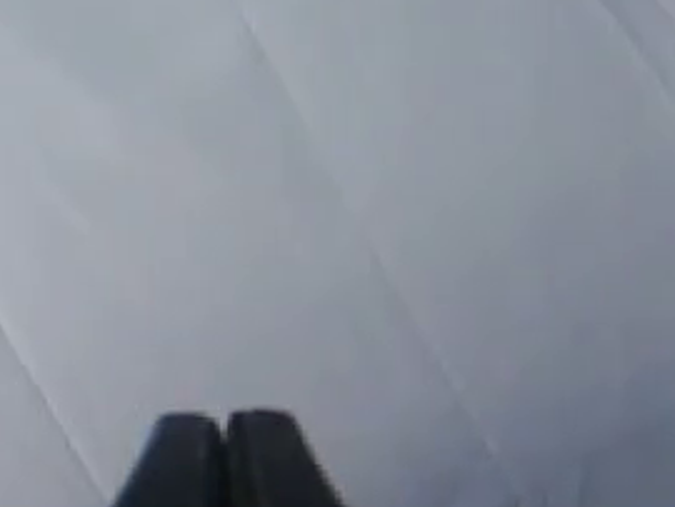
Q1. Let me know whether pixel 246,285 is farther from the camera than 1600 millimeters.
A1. no

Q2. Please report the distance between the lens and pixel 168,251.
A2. I'd say 788 millimeters.

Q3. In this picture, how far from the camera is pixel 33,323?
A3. Roughly 803 millimeters from the viewpoint.

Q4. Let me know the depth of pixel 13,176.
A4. Depth: 769 millimeters.

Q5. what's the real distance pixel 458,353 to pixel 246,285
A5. It comes to 143 millimeters.

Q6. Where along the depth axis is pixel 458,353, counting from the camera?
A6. 808 millimeters, roughly.

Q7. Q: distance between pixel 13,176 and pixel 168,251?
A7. Just about 110 millimeters.

